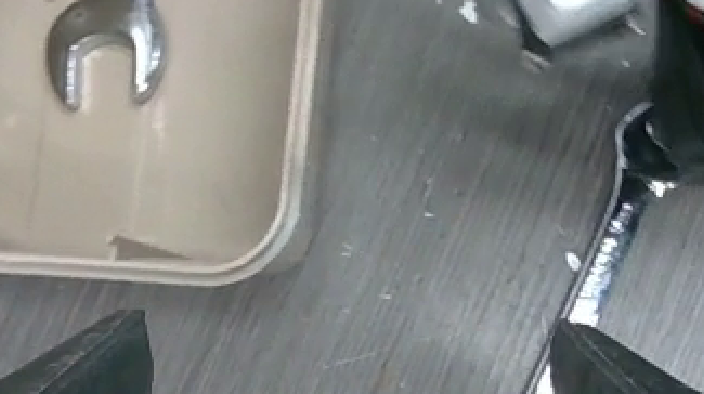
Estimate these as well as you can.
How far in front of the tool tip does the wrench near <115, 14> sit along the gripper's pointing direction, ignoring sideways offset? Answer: about 19.8 cm
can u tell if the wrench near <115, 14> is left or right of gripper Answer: left
